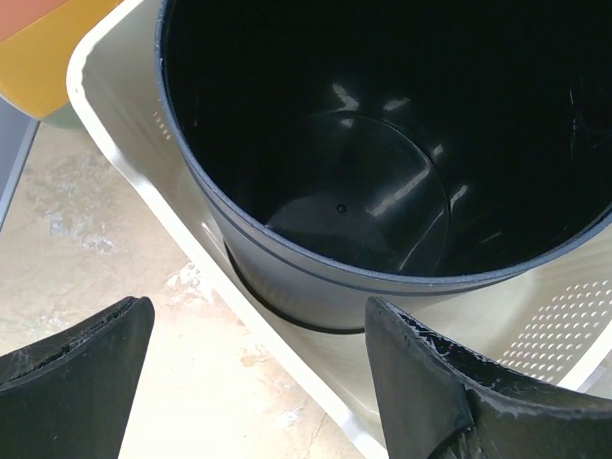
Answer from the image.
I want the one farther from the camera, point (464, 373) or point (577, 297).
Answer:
point (577, 297)
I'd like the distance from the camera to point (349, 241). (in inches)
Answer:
16.5 in
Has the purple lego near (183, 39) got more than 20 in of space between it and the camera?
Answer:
not in view
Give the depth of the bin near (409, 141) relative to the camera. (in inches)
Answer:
17.3 in
